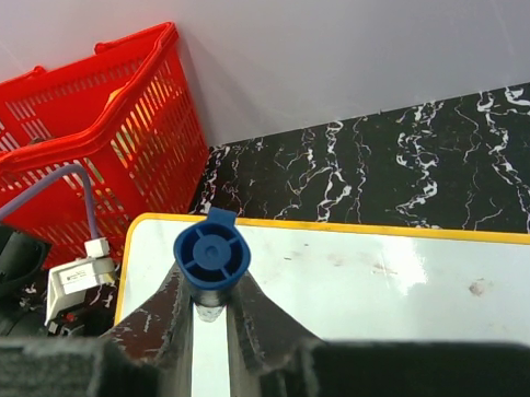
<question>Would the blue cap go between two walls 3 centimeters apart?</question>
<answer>Yes.</answer>
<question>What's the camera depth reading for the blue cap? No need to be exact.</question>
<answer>The camera is 9 centimeters from the blue cap.</answer>
